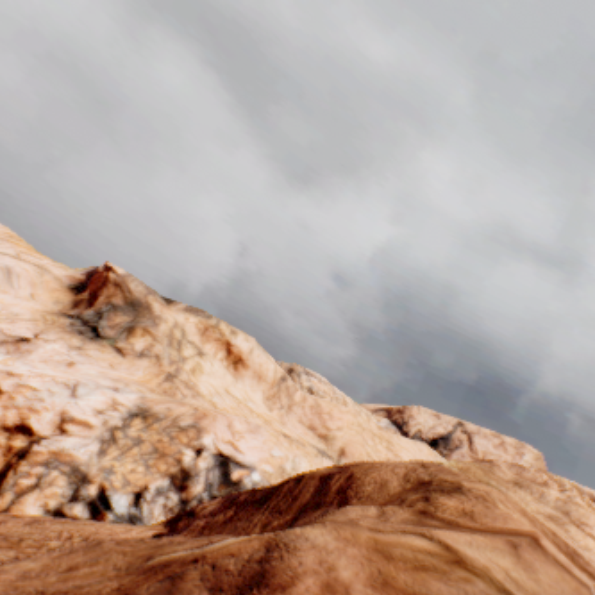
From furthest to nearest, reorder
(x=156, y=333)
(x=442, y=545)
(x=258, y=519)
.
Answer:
1. (x=156, y=333)
2. (x=258, y=519)
3. (x=442, y=545)

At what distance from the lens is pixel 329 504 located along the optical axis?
34.2 ft

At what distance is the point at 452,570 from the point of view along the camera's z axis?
20.8 ft

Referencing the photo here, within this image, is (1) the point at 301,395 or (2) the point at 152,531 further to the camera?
(1) the point at 301,395

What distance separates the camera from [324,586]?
5.68 meters

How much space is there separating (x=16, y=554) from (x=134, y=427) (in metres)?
16.9

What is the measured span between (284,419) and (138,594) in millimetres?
35541

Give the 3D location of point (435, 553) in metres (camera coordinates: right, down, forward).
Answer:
(1.64, 2.99, 6.72)

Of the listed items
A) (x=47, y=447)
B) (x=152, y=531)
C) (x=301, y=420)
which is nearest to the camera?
(x=152, y=531)

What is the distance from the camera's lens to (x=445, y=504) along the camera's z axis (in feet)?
30.3

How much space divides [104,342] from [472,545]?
31167 mm

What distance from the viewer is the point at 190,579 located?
234 inches

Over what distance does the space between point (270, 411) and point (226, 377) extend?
13.7ft

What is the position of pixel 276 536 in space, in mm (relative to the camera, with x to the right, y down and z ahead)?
(-213, 2768, 6779)

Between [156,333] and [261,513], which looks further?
[156,333]

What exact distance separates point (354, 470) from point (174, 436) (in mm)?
15364

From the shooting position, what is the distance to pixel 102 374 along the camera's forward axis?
30.6 metres

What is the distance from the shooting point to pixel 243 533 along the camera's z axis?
1070 centimetres

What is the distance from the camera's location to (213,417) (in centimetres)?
2683

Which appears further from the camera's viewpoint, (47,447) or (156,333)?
(156,333)

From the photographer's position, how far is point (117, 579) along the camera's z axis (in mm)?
6561

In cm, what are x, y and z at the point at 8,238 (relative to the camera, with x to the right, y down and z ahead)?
(-1988, -411, 4117)

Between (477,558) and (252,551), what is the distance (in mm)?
2675
